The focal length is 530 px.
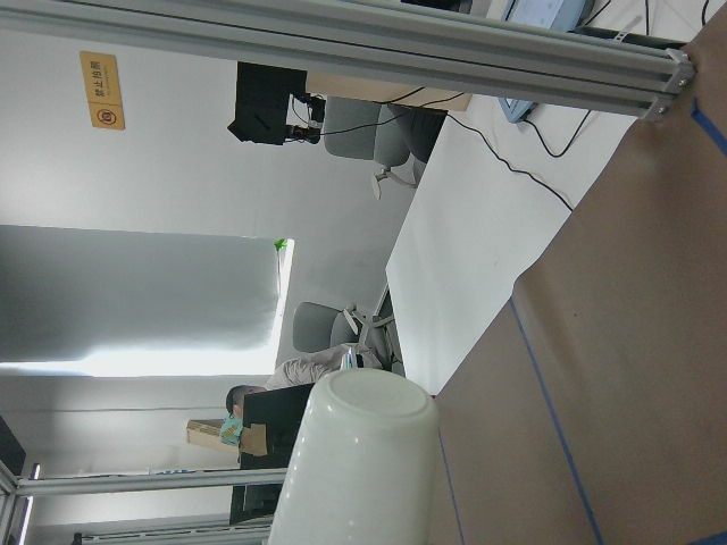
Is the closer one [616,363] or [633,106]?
[633,106]

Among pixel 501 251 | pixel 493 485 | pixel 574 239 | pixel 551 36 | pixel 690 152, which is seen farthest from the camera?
pixel 501 251

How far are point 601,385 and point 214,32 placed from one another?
56.9 cm

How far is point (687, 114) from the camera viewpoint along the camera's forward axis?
0.53m

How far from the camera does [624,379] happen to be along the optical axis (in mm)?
604

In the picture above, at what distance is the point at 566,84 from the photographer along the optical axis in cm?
50.6

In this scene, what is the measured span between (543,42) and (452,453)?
31.71 inches

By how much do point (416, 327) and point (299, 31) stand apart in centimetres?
119.7

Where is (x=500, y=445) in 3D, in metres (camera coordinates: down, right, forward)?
(0.289, 0.224, 0.867)

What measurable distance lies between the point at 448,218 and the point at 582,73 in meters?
0.86

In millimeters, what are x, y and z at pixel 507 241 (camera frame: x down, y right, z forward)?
(-60, 290, 1069)

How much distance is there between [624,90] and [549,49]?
0.338 ft

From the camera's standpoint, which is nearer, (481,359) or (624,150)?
(624,150)

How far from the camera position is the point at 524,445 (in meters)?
0.80

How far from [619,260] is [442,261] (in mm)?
774

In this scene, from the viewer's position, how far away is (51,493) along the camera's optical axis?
121.6cm

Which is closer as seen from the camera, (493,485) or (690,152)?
(690,152)

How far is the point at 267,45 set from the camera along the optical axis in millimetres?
443

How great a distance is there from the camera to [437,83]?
48.5 cm

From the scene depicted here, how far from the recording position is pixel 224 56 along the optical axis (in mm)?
440

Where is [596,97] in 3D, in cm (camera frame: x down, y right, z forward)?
(-17.3, 23.1, 52.2)

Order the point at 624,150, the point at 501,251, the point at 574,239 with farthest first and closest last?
the point at 501,251, the point at 574,239, the point at 624,150

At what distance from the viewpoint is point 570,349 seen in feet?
2.29
